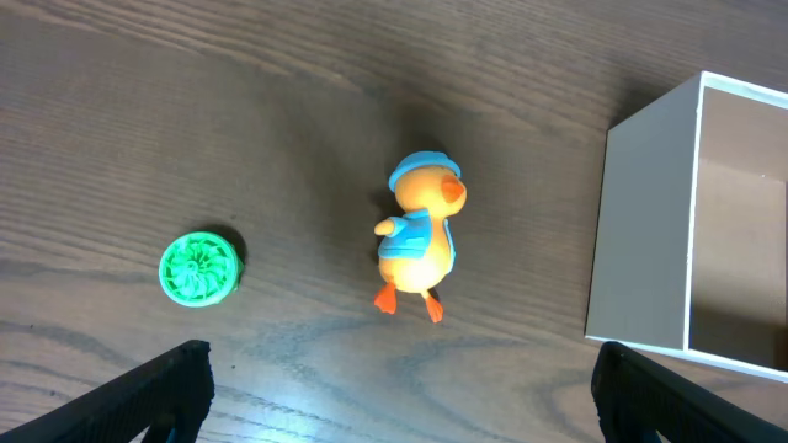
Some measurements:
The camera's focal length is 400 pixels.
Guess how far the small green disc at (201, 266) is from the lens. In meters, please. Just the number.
0.276
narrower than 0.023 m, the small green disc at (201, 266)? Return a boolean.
False
